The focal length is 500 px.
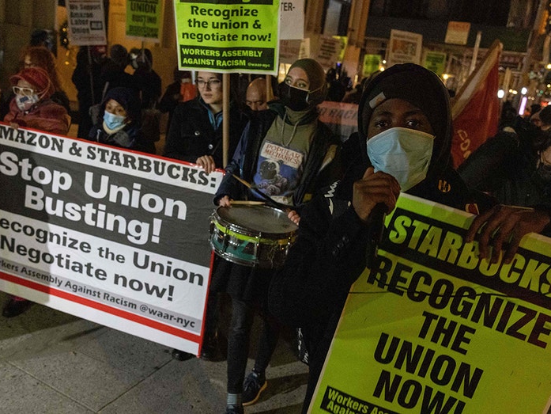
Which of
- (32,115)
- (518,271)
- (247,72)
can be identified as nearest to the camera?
(518,271)

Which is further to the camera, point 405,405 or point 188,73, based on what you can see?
point 188,73

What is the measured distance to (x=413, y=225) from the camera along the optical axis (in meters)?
1.60

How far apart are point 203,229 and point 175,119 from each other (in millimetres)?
968

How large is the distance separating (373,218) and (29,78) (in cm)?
325

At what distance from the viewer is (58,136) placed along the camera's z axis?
3.38 metres

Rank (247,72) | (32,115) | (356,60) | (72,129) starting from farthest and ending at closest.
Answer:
(356,60) > (72,129) > (32,115) > (247,72)

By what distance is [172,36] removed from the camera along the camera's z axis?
1384cm

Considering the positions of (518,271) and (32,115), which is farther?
(32,115)

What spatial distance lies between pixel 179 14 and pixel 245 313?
1.87 meters

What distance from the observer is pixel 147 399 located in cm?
321

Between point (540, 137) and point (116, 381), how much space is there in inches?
132

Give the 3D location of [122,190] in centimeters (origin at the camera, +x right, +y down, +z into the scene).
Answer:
(-100, -11, 330)

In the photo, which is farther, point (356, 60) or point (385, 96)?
point (356, 60)

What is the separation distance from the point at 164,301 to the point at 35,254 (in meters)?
1.06

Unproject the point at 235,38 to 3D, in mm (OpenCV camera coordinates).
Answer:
(-244, -1021, 3029)

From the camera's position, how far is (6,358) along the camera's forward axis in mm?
3416

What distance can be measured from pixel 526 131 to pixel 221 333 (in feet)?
9.02

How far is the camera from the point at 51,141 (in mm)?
3411

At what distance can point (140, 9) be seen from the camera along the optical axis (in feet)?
26.1

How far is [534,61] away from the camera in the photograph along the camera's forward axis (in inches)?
1511

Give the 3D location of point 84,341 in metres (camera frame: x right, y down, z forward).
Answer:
(-1.40, 0.99, 3.70)

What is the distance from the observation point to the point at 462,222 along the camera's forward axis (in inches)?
60.1
